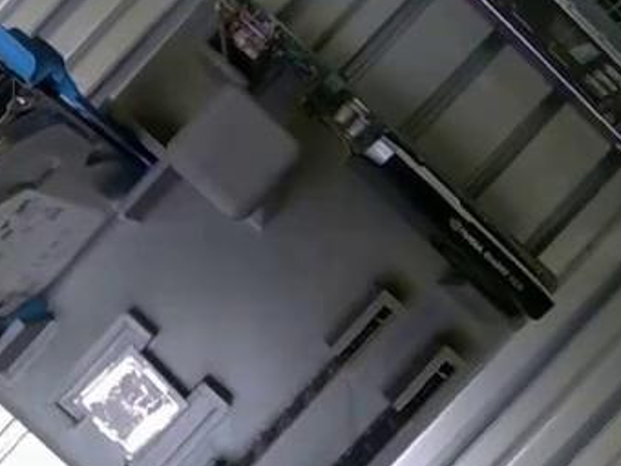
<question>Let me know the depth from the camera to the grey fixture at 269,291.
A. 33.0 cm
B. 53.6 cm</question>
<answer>A.</answer>
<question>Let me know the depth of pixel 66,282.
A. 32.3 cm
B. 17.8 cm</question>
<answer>A.</answer>
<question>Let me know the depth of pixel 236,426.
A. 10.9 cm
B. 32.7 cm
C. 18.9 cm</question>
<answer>B.</answer>
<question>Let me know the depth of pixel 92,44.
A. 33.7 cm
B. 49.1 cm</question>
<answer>A.</answer>
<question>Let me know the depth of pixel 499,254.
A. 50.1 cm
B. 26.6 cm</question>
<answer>B.</answer>
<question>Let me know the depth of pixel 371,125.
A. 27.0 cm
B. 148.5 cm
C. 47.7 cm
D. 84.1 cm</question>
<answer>A.</answer>
